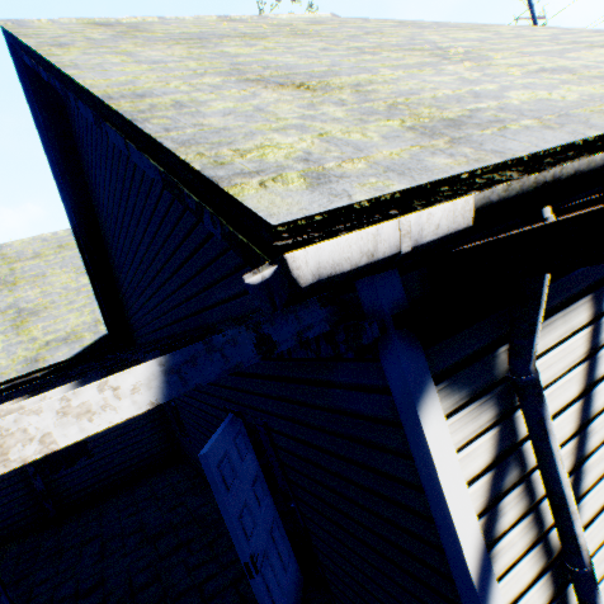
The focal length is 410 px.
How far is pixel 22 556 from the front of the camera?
7660mm

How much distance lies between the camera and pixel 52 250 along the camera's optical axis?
13458mm

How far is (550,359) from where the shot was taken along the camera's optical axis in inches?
84.4

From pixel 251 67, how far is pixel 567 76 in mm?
2468

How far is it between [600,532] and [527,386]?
1150 millimetres

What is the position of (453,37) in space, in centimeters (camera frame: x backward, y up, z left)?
(-568, 339, -196)

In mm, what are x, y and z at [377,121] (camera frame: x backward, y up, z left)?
(-2158, 898, -379)

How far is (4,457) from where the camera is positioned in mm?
1245

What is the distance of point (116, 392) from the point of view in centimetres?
142

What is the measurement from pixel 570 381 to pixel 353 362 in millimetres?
1230

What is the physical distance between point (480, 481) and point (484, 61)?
3.78 m

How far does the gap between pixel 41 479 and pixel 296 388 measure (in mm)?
9372

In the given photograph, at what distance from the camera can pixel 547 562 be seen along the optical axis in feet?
6.45

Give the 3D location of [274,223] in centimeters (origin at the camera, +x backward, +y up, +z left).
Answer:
(-120, 22, 8)

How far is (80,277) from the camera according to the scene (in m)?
12.2

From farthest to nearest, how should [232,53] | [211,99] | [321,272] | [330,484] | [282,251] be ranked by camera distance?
1. [232,53]
2. [330,484]
3. [211,99]
4. [282,251]
5. [321,272]

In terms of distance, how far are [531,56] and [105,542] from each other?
9475 millimetres

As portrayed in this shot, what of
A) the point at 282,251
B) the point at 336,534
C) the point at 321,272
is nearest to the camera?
the point at 321,272

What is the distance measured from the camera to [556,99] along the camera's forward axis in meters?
2.69

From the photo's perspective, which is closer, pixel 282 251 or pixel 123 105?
pixel 282 251

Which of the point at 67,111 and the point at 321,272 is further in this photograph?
the point at 67,111

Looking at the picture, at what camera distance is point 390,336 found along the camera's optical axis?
65.8 inches

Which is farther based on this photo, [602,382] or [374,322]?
[602,382]
